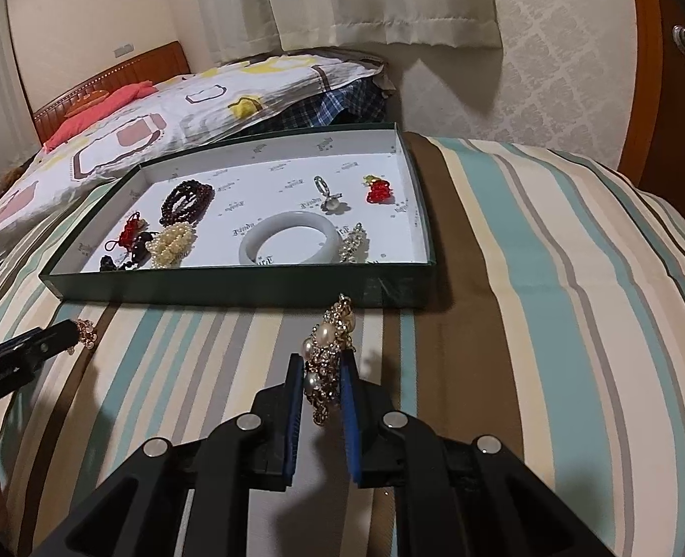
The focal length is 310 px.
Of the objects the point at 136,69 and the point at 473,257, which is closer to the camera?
the point at 473,257

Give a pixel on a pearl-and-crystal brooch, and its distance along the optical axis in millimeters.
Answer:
(329,354), 109 millimeters

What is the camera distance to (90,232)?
0.246 m

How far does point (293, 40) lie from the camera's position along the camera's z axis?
874 mm

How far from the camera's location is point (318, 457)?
0.114m

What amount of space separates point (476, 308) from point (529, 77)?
0.699 meters

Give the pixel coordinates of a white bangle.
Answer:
(289, 242)

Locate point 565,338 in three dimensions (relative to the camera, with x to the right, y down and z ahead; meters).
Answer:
(0.127, 0.032, 0.137)

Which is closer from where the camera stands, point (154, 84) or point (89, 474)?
point (89, 474)

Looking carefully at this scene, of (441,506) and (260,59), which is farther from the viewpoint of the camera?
(260,59)

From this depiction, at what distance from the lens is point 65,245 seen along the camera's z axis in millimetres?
212

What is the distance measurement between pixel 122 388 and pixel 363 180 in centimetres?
25.1

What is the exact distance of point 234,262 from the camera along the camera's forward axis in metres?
0.207

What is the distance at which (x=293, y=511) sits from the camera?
0.097 meters

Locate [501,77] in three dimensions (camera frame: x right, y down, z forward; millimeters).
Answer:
(399, -491, 552)

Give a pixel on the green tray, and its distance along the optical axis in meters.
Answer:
(249, 288), 0.162 meters

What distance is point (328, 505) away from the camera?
99 millimetres

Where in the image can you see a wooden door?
[673, 61]

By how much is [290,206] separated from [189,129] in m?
0.536

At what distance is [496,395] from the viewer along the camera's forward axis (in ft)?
0.404

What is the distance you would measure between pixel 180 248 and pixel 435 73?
0.818 metres
